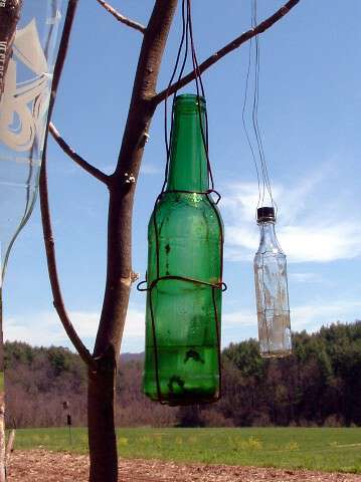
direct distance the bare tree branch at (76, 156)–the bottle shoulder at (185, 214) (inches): 9
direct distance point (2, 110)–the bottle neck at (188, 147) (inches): 10
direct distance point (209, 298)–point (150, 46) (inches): 11
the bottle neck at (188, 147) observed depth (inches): 32
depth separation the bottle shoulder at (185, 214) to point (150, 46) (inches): 7
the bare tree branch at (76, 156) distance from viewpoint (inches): 39
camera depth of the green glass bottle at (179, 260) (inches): 31
